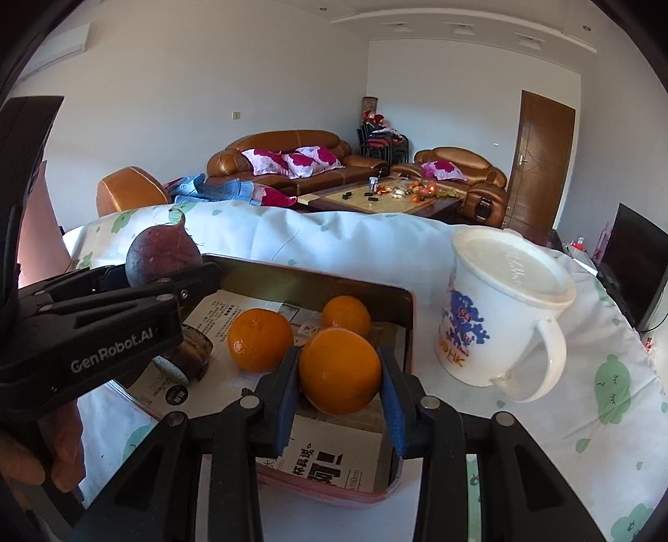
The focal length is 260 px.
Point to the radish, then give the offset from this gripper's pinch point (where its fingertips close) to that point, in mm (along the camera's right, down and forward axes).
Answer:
[163,254], offset (-95, -54, -13)

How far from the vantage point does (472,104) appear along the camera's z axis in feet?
9.001

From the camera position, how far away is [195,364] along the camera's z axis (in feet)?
0.501

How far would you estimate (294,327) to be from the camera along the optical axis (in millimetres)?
216

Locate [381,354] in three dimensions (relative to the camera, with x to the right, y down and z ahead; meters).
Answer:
(0.019, 0.029, 0.108)

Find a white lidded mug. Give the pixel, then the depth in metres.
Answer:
(501,304), 0.124 metres

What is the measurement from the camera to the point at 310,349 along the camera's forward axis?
104 mm

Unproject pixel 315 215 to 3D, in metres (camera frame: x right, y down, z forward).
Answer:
(-0.025, -0.082, 0.284)

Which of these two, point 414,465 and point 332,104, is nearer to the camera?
point 414,465

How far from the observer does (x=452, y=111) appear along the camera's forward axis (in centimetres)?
298.3

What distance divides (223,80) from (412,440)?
3146 mm

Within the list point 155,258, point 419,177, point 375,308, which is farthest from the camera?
point 419,177

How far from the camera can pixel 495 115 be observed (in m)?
2.632

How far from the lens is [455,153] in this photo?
3.027 m

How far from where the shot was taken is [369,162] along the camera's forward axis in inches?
122.88

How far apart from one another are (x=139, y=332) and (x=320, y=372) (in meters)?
0.069

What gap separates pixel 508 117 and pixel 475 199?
1755mm

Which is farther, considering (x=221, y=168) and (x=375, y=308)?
(x=221, y=168)

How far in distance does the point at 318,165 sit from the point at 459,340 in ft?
9.080
